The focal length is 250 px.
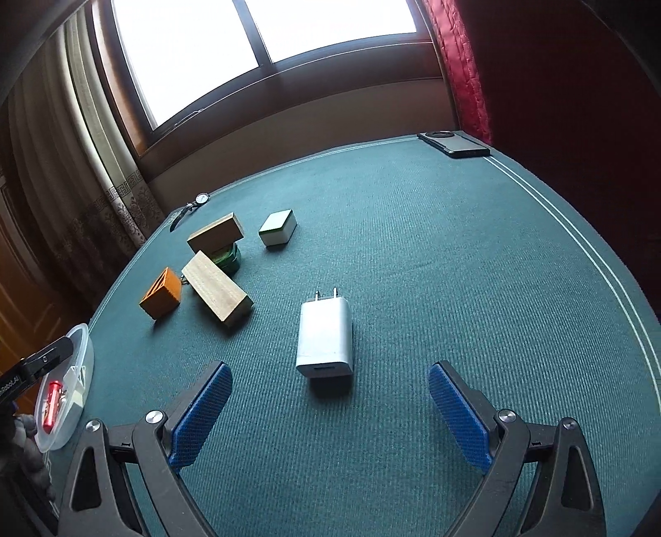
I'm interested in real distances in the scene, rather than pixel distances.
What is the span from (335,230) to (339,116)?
0.52m

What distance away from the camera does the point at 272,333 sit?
0.593 feet

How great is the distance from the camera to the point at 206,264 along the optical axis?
0.720ft

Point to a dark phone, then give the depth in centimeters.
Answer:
(454, 144), 33.8 centimeters

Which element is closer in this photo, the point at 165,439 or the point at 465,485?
the point at 165,439

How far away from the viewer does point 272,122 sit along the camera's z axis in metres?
0.59

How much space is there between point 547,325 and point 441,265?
0.09 metres

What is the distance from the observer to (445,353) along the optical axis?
0.13 m

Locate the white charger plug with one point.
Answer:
[324,337]

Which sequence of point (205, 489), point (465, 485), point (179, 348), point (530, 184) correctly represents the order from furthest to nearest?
point (530, 184) → point (179, 348) → point (205, 489) → point (465, 485)

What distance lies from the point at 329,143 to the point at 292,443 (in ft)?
2.31

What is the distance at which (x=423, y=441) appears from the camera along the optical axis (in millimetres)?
104

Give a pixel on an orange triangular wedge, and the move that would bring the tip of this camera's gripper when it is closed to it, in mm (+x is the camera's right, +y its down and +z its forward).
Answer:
(161, 293), offset (-184, -33, 99)

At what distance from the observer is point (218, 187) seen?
0.73 metres

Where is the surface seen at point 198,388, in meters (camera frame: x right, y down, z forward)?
(-0.052, 0.038, 0.084)

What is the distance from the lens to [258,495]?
0.10 metres

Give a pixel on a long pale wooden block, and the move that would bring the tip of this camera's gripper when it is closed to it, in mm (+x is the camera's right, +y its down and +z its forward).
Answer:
[217,291], offset (-99, -35, 72)

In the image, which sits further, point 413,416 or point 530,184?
point 530,184

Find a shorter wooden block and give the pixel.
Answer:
(215,233)

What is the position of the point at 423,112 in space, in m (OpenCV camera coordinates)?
(0.243, -0.475, 0.524)

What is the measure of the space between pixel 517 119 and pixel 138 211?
1.14 m

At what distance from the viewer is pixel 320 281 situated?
0.20 meters

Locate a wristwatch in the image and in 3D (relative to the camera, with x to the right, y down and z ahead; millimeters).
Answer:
(188, 208), at (-317, -179, 475)
